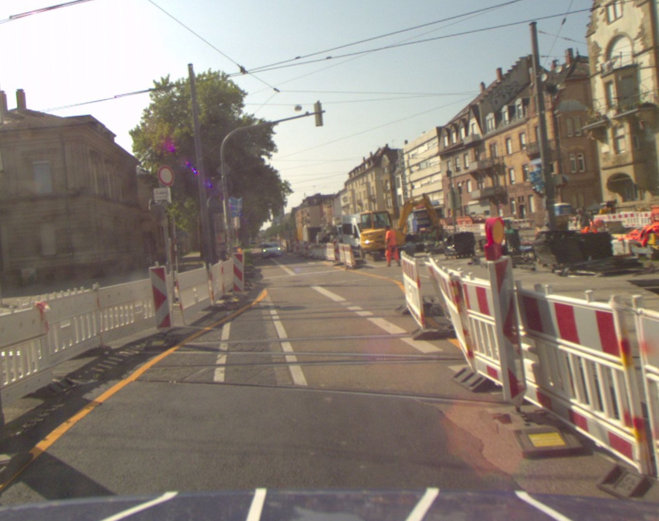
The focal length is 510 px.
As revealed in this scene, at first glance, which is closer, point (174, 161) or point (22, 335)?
point (22, 335)

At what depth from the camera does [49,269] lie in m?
29.8

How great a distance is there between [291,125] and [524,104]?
4585 cm

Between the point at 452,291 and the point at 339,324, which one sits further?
the point at 339,324

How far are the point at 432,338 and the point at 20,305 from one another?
16694 mm

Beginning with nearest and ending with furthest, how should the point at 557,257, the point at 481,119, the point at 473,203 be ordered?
1. the point at 557,257
2. the point at 481,119
3. the point at 473,203

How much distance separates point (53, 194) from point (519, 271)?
27.0 metres

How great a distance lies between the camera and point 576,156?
171ft

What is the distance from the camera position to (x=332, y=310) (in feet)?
38.9

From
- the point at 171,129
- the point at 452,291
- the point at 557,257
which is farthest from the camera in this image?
the point at 171,129

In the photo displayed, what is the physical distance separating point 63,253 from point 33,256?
6.25 feet

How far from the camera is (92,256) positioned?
30280 millimetres

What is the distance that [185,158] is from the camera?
3885 cm

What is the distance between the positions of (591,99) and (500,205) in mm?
13355

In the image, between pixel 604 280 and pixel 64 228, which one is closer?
pixel 604 280

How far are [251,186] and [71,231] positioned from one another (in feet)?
60.1

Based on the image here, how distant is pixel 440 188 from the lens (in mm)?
81601

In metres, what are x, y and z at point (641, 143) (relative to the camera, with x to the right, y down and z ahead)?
(22.85, -8.92, 41.27)

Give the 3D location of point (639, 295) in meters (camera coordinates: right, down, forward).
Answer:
(6.28, 0.68, 11.60)

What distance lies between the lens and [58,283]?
2905 cm

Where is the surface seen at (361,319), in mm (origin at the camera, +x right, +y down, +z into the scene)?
(544, 1174, 10407)

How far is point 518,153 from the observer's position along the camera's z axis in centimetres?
5893

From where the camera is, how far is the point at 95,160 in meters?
32.2
